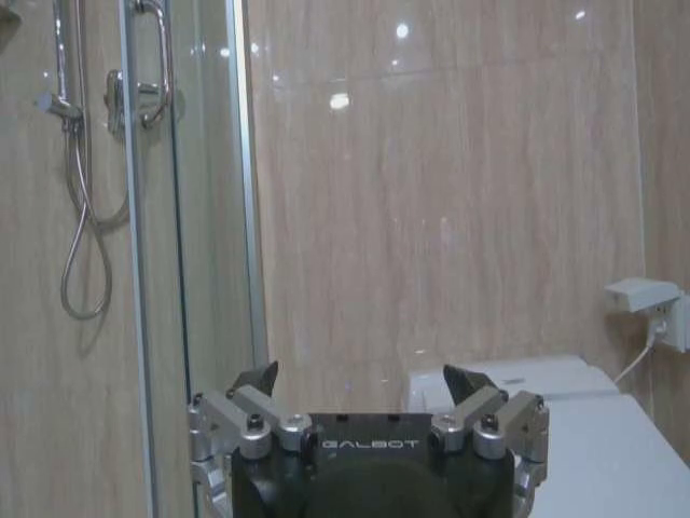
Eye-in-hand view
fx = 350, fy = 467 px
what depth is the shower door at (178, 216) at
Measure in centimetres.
55.1cm
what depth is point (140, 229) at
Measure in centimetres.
49.3cm
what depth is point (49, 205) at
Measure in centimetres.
95.8cm
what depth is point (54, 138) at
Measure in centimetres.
96.7cm
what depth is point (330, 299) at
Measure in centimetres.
90.4cm
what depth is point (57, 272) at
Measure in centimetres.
94.7cm
